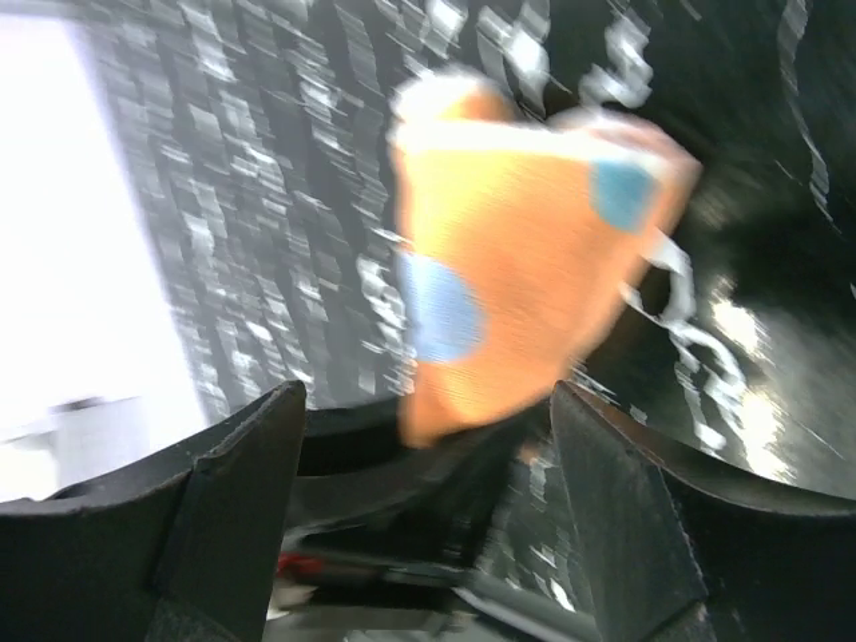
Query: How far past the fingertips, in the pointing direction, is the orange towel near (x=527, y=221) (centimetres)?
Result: About 4.4cm.
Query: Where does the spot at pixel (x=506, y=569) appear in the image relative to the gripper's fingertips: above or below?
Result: Below.
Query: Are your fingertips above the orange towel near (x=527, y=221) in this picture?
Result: Nope.
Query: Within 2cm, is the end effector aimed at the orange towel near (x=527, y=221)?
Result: Nope
